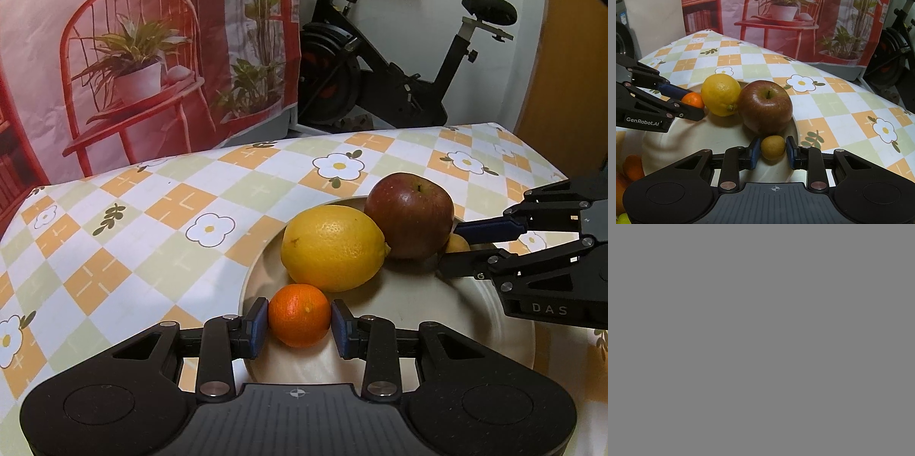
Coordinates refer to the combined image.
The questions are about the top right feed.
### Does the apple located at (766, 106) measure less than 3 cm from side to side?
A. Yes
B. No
B

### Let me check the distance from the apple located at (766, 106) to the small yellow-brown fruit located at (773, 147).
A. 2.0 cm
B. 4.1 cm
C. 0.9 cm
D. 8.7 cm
B

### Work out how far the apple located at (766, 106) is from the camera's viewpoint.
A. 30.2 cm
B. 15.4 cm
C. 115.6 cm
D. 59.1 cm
B

